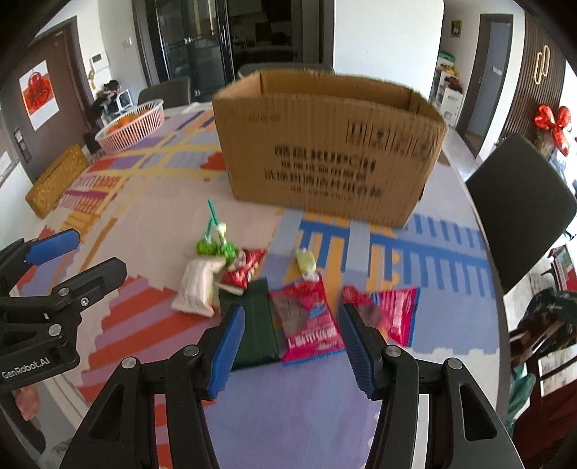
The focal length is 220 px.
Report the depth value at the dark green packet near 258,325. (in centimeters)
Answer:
Approximately 19.2 cm
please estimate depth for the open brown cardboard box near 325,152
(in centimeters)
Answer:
Approximately 20.2 cm
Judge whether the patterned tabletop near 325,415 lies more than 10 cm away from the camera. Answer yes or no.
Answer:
Yes
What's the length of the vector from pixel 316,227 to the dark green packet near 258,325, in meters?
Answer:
Approximately 0.137 m
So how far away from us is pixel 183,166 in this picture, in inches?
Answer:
Approximately 14.5 in
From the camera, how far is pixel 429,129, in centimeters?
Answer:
Approximately 14.6 cm
